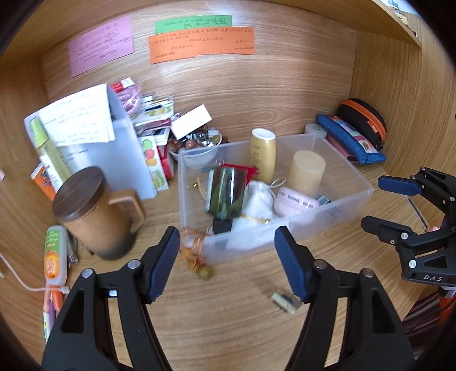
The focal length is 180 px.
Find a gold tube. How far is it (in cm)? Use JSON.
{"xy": [263, 152], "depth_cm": 23.9}
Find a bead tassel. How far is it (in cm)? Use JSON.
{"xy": [197, 254], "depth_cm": 16.8}
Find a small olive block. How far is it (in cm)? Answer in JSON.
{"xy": [286, 302], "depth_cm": 14.7}
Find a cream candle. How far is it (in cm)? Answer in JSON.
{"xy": [306, 171], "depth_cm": 23.3}
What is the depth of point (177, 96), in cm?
31.8
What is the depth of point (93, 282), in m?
0.053
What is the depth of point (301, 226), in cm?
19.5
